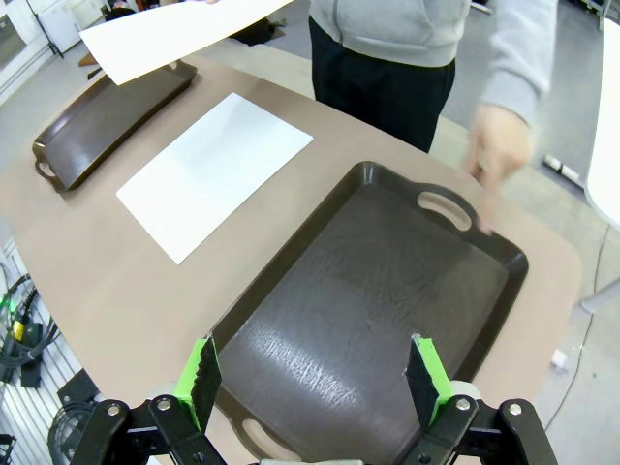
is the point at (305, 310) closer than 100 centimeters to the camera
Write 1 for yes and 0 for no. 1
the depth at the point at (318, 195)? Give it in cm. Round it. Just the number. 51
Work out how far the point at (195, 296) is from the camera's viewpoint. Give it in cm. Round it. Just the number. 46
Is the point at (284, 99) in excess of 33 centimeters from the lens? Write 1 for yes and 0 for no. 1
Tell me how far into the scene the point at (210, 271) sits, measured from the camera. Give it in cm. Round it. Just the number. 48
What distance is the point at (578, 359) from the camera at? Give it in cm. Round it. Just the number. 115
